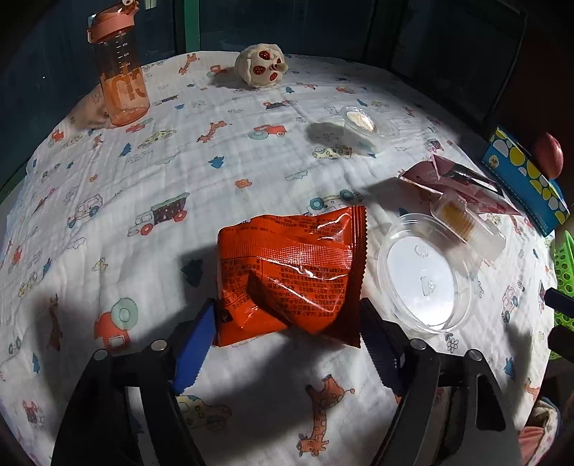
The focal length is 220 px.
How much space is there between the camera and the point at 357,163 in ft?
0.682

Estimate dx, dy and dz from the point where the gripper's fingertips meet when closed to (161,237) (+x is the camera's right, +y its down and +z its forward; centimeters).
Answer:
(-9.2, -4.0, 1.5)

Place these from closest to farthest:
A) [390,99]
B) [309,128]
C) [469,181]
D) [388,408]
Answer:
[388,408] < [469,181] < [309,128] < [390,99]

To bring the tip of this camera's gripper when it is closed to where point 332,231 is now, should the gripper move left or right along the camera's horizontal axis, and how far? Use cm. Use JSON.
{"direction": "right", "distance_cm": 2.4}

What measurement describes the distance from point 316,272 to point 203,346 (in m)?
0.064

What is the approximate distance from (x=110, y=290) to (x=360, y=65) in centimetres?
74.9

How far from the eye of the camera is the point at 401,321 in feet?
0.411

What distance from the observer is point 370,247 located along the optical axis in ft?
0.507

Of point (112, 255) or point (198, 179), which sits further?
point (198, 179)

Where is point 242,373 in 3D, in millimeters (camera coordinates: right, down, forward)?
(-24, 71, 104)

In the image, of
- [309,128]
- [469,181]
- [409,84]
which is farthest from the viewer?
[409,84]

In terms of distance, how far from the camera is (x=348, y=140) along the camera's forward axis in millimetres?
226

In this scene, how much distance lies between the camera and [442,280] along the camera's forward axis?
144 mm

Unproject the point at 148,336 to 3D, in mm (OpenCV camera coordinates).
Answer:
(-84, 57, 107)

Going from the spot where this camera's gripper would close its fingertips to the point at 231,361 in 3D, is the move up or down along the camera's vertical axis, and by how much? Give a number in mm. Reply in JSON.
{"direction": "down", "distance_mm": 30}

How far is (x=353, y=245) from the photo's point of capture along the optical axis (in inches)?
4.42

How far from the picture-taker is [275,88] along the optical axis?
11.98 inches

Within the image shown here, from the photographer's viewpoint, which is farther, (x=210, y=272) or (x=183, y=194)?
(x=183, y=194)

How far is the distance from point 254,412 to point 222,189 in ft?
0.534

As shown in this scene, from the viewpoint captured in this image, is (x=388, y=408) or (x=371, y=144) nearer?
(x=388, y=408)

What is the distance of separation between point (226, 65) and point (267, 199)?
39.6cm

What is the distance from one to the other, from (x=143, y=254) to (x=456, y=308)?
243 millimetres

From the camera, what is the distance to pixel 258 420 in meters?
0.090

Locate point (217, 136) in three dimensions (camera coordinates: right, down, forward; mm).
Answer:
(-77, -120, 218)

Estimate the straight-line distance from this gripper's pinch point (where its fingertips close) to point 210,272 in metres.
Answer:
0.051

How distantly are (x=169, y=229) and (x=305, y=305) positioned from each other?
0.379 feet

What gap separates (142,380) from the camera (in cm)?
5.1
